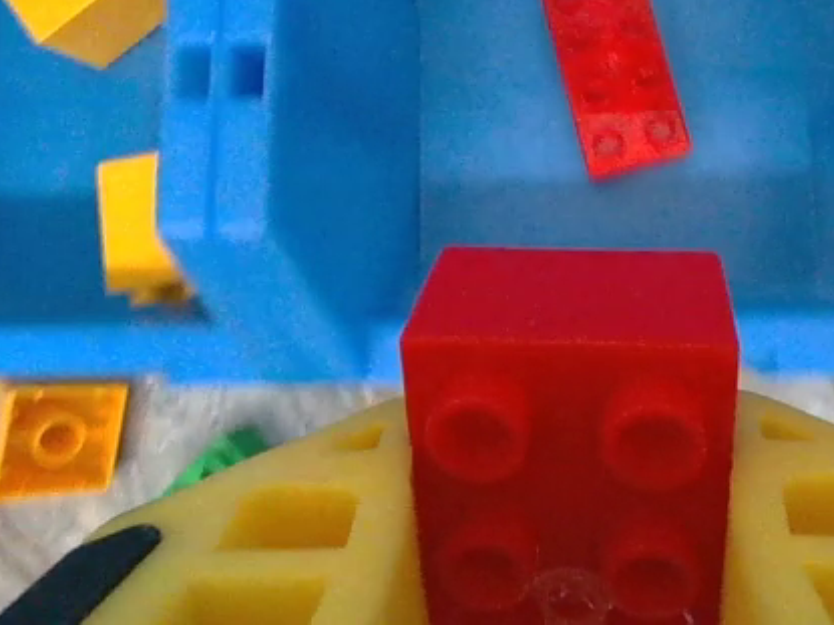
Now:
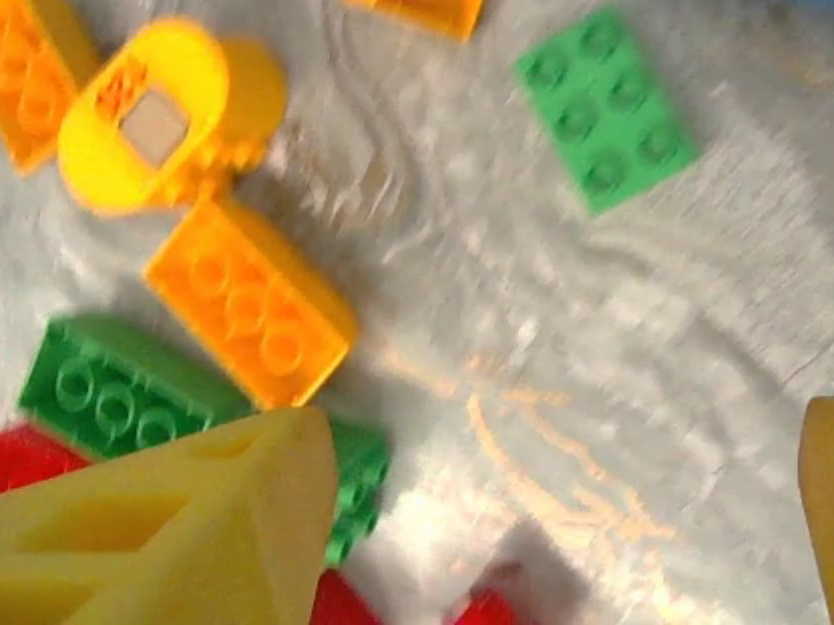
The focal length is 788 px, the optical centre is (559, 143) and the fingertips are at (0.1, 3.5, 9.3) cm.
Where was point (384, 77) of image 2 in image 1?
[42, 535]
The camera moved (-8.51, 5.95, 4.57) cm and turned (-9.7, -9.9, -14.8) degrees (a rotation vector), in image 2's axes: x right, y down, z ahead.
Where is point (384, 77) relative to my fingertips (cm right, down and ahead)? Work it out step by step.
Match in image 1: (42, 535)
Lens distortion: small
Without the rotation = (42, 535) rotated by (9.7, 9.9, 14.8) degrees = (184, 248)
Parallax in x = 184 − 384 = -200 px
Pixels from centre = 184 − 559 = -375 px
Depth = (focal length × move right − pixels from centre × move ahead) / parallax = (788 × (-8.51) − (-375) × 4.57) / (-200) = (-6705.88 − (-1713.75)) / (-200) = -4992.13 / (-200) = 25.0 cm
Right of the camera = (x − centre x) × depth / focal length = (384 − 559) × 25.0 / 788 = -5.6 cm
Down from the camera = (y − centre y) × depth / focal length = (77 − 143) × 25.0 / 788 = -2.1 cm
Offset = (right, down, depth) − fingertips = (-5.6, -2.1, 25.0) − (0.1, 3.5, 9.3) = (-5.7, -5.6, 15.7) cm
Would closing now pinch that exact spot? no
